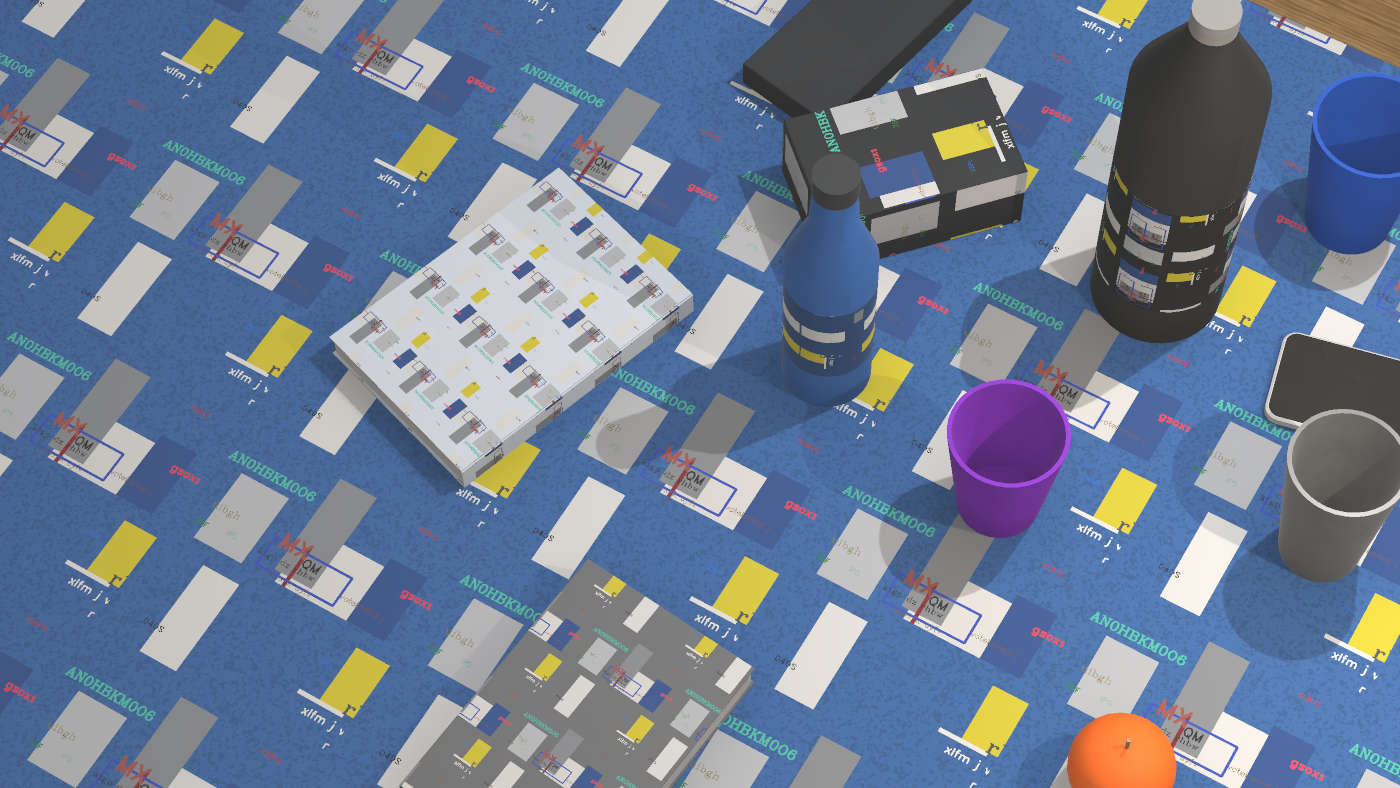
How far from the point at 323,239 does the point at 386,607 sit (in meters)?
0.284

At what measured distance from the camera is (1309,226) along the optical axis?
2.151 meters

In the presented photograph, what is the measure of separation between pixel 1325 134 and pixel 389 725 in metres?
0.733

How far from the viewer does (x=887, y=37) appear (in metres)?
2.211

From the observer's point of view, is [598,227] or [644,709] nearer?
[644,709]

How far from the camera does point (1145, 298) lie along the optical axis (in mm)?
2070

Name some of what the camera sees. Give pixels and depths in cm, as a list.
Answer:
- box (917, 161): 211.3 cm

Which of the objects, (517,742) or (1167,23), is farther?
(1167,23)

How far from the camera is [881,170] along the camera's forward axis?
83.07 inches

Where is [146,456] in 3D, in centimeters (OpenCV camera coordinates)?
(-36.3, 4.1, 207.7)

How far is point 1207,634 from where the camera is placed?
200.7 centimetres

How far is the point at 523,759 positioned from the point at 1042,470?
1.255 ft

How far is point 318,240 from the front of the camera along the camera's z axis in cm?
215.9

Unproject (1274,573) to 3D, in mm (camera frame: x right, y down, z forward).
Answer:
(368, 115, 2028)

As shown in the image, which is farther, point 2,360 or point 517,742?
point 2,360

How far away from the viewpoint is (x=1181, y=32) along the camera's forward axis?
1.893m

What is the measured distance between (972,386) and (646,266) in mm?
232

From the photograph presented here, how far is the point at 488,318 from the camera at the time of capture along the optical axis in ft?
6.898
